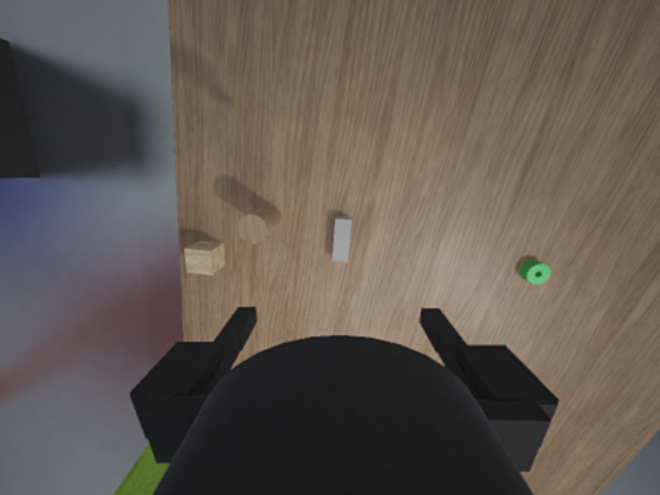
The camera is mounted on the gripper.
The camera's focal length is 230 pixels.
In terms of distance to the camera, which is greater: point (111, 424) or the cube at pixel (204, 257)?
Point (111, 424) is further.
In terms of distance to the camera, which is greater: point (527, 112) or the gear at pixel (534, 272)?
The gear at pixel (534, 272) is further.
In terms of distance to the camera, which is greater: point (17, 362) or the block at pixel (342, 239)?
Point (17, 362) is further.
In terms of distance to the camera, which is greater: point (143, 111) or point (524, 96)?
Point (143, 111) is further.
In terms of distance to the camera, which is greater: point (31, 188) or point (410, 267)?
Point (31, 188) is further.
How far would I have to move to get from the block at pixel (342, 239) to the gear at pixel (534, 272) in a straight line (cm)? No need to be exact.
The distance is about 32cm.
